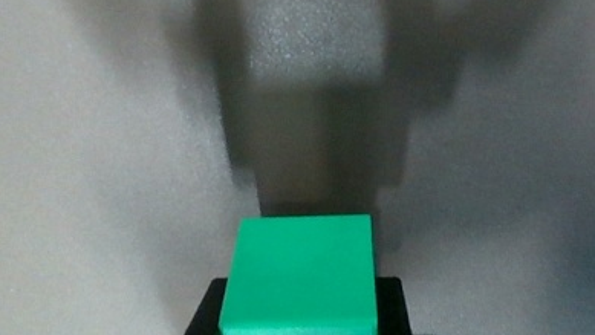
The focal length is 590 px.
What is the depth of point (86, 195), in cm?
18.1
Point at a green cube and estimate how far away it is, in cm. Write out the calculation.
Location: (299, 323)
Endpoints: (220, 320), (376, 315)
Size in pixels = √((376 - 220)² + (320 - 315)²) = 156 px
Actual size ≈ 3.4 cm
Distance from the camera = focal length × actual size / size in pixels = 590 × 3.4 / 156 = 12.9 cm
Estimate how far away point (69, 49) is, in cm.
15.3
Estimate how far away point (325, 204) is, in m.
0.186
